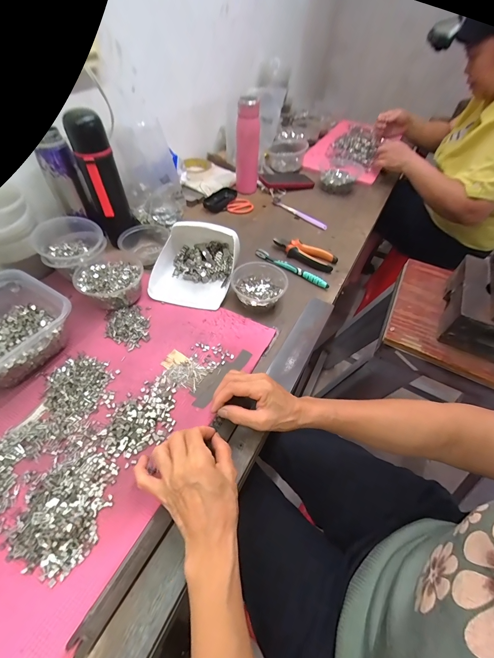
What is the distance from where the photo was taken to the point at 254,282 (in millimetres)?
562

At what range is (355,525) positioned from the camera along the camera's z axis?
494mm

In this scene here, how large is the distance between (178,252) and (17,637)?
58.4cm

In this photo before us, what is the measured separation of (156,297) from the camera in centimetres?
53.4

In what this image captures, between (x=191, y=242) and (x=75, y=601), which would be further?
(x=191, y=242)

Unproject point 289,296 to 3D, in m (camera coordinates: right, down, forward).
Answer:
(0.087, -0.066, 0.570)

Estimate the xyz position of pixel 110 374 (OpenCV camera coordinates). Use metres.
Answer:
(-0.212, 0.071, 0.433)

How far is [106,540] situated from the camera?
31.0 centimetres

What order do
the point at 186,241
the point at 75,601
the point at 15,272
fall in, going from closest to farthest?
the point at 75,601 → the point at 15,272 → the point at 186,241

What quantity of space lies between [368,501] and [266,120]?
1070 mm

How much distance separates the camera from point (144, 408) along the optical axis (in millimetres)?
398

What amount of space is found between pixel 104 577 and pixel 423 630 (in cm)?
30.3

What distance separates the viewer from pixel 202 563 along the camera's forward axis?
260mm

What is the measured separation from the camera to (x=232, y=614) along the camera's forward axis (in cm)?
24.2

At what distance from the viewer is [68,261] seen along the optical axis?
0.510m

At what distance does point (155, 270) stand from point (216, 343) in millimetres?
204

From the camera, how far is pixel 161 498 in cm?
30.2

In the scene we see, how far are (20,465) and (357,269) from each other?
1.344m

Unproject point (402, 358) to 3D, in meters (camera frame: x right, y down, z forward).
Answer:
(0.320, 0.060, 0.575)

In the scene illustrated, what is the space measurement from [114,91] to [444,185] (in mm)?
909

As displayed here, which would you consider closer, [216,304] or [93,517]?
[93,517]

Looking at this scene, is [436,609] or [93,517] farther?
[93,517]

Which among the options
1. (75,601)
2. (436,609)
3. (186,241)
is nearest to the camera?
(436,609)
